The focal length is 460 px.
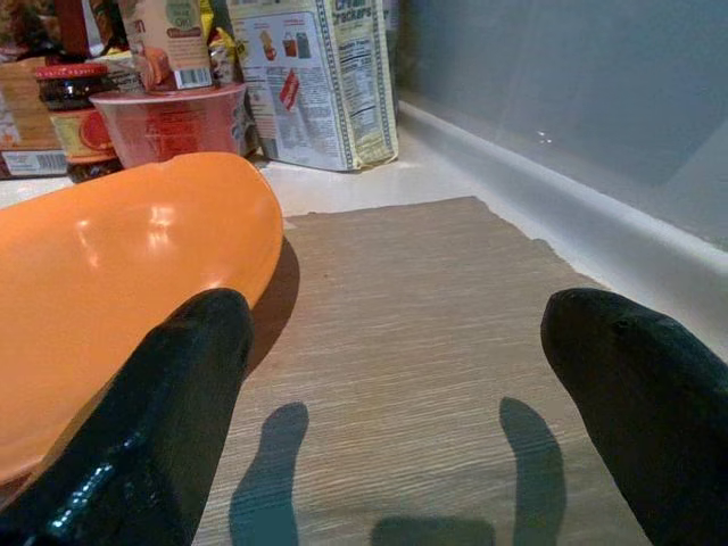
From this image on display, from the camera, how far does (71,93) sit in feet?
1.340

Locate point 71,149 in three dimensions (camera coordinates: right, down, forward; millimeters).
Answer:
(-278, -111, 429)

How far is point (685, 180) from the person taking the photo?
0.202 meters

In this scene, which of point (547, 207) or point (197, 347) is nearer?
point (197, 347)

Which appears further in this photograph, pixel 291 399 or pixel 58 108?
pixel 58 108

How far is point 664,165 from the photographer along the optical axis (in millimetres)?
212

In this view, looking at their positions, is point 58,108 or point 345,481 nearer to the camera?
point 345,481

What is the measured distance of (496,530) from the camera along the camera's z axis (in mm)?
133

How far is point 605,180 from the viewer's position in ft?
0.823

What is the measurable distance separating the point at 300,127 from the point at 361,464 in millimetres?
365

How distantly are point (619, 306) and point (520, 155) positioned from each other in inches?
11.02

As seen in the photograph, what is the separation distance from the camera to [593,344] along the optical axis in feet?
0.274

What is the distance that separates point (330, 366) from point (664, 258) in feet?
0.520

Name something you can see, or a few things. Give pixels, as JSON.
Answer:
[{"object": "plate", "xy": [126, 274]}]

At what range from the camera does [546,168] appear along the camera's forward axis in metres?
0.304

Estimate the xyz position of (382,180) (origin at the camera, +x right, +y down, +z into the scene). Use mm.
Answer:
(16, -79, 419)

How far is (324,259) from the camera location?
0.895ft

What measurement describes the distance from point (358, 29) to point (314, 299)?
277 millimetres
